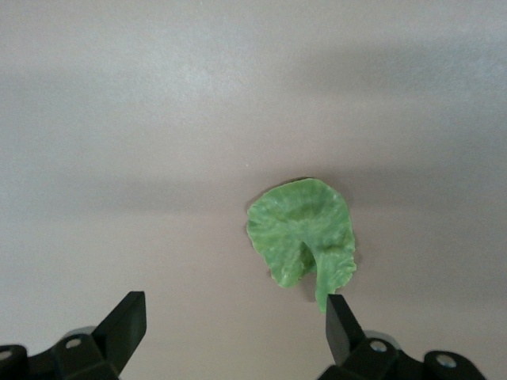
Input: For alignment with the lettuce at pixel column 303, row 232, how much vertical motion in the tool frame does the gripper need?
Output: up 1.2 centimeters
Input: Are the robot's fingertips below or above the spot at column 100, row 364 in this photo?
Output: above
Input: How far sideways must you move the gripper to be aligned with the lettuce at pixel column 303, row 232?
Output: right 5.6 centimeters
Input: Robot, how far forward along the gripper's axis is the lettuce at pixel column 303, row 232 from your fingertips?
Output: about 13.7 centimeters
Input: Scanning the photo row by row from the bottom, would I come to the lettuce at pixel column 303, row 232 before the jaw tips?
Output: no
